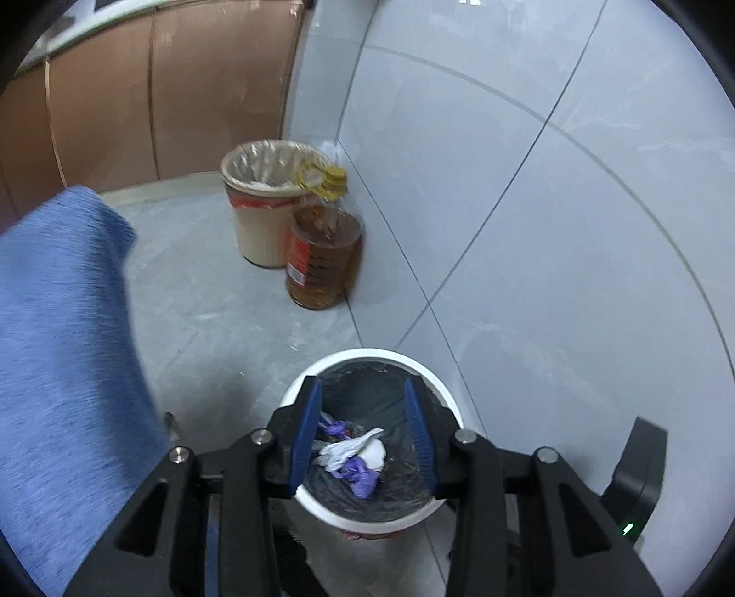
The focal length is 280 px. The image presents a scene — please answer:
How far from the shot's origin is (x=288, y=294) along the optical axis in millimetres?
726

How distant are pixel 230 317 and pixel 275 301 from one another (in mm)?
126

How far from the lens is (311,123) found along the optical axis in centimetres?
65.1

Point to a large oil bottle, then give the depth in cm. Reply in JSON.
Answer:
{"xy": [323, 261], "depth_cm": 58.5}

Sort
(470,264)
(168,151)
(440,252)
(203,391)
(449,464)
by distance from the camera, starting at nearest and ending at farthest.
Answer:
(449,464) < (470,264) < (440,252) < (203,391) < (168,151)

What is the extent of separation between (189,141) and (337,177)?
64.5cm

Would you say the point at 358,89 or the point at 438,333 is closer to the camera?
the point at 438,333

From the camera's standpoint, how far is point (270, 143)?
0.647 m

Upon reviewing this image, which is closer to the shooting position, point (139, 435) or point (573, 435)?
point (139, 435)

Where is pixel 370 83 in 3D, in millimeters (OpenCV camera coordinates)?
(14, -499, 476)

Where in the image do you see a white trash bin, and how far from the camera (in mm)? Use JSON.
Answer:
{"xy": [340, 360], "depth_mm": 366}

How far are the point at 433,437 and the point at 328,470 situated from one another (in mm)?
413

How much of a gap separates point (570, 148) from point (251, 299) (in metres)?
0.712

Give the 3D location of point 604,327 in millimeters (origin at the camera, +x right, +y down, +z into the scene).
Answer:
(199, 15, 170)

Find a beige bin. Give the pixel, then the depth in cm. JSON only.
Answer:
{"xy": [257, 221], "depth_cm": 59.8}

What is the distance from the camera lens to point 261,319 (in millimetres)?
666

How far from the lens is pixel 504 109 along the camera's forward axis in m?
0.219

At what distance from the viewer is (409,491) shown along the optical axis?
0.351m

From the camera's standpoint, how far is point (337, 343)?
68.5 cm

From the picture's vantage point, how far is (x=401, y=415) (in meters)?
0.434
